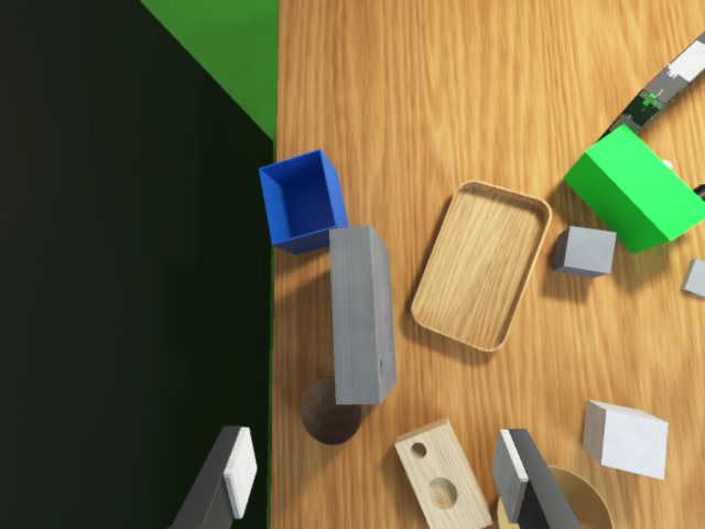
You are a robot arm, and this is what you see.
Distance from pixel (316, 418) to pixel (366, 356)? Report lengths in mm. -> 198
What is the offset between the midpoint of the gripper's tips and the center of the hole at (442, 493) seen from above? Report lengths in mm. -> 176
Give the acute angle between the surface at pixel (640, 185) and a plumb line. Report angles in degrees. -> 90
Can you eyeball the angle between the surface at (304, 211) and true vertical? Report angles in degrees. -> 90
